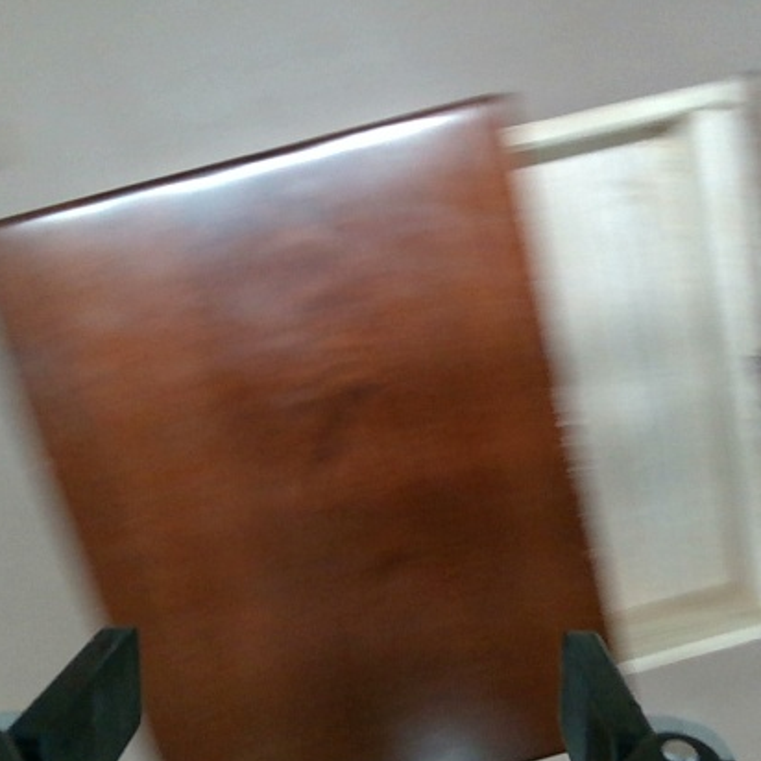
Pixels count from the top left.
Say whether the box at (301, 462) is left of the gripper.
yep
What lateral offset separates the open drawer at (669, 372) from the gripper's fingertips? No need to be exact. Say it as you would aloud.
one hundred eighty-seven millimetres to the right
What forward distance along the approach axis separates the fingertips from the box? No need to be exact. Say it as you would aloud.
one hundred eighty-five millimetres
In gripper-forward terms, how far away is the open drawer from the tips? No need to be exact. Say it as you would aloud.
three hundred seven millimetres
